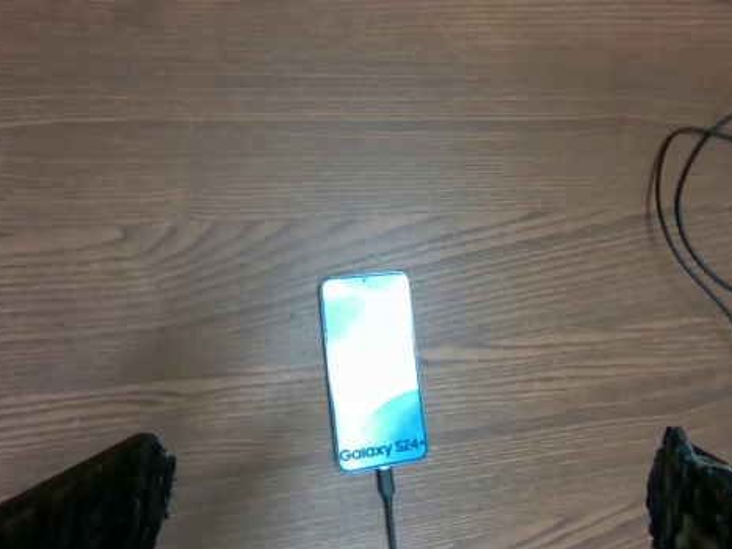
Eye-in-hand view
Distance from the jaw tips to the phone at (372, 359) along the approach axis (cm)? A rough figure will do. 28 cm.
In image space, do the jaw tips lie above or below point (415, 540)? Above.
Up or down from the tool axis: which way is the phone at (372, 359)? Down.
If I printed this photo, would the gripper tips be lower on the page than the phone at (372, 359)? Yes.
